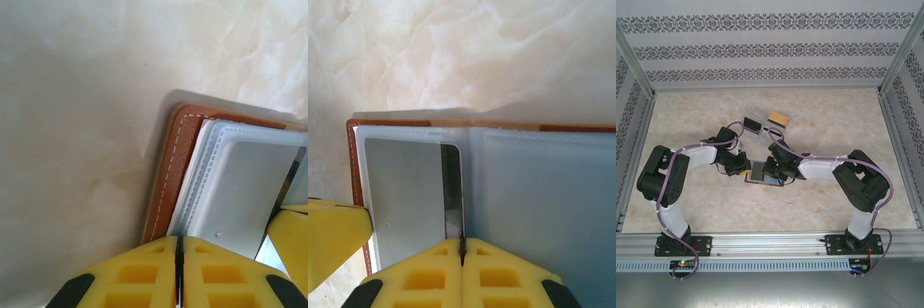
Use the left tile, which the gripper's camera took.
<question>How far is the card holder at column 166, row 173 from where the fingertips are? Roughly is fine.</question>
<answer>Looks like 34 millimeters.</answer>
